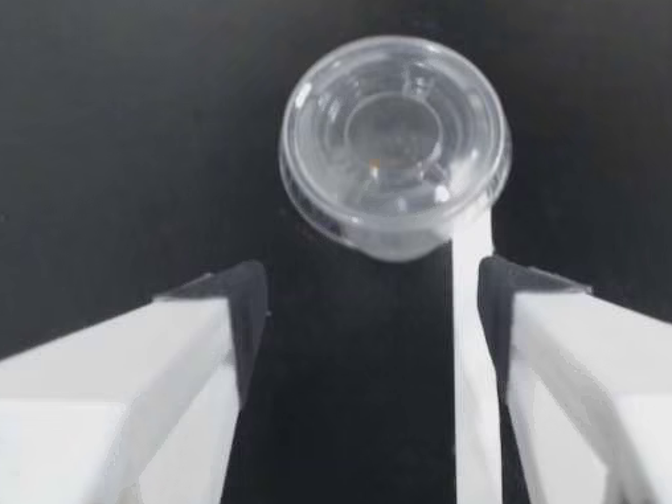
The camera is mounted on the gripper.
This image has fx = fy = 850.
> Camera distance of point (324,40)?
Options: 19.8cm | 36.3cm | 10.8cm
19.8cm
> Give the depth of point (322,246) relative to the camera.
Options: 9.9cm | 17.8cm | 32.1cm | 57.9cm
17.8cm
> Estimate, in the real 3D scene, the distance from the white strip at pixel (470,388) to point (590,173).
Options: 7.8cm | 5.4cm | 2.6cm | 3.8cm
5.4cm
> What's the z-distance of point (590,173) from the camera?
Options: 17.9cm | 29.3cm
17.9cm
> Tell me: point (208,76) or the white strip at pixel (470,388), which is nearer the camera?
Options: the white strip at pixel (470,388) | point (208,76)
the white strip at pixel (470,388)
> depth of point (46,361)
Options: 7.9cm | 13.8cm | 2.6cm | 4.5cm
7.9cm
